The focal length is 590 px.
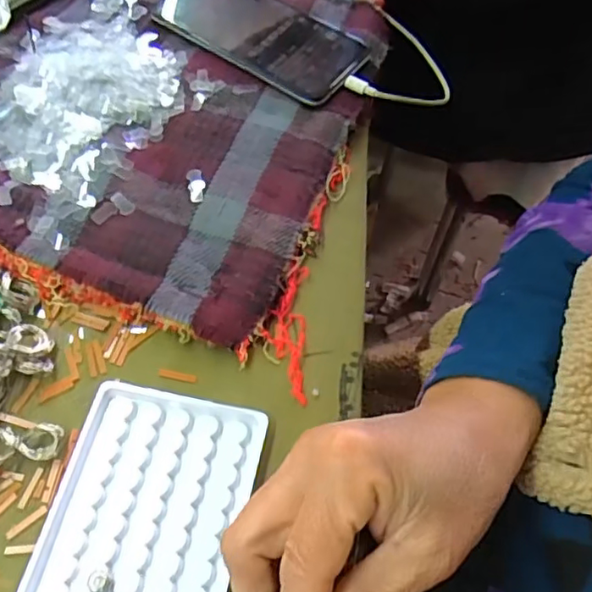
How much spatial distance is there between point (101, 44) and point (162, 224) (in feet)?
0.56

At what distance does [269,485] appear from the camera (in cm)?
22.2

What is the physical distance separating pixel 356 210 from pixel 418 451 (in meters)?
0.22

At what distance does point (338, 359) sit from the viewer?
0.34 meters

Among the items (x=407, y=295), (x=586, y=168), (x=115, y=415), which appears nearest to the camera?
(x=115, y=415)

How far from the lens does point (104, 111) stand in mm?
411

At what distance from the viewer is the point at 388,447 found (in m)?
0.21

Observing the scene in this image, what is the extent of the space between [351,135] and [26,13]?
0.27 m

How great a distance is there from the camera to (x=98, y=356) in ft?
1.11

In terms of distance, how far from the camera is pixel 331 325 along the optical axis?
35.3 centimetres

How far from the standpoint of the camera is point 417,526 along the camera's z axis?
20.8cm

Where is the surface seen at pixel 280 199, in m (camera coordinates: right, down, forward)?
(-0.010, -0.061, 0.382)

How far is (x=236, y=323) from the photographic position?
1.103 ft

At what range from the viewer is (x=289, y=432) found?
1.042 feet

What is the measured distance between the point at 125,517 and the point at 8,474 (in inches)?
2.67

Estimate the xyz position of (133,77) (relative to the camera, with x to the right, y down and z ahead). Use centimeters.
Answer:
(-11.6, -15.5, 42.6)

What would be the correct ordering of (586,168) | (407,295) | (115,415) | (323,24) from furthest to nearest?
(407,295), (323,24), (586,168), (115,415)

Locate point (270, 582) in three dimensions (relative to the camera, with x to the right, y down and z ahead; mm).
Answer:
(-9, 104, 213)

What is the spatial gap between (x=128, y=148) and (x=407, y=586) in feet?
1.04

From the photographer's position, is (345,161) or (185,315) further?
(345,161)

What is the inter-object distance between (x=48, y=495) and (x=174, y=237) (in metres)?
0.16

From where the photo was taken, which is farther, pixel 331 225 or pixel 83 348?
pixel 331 225
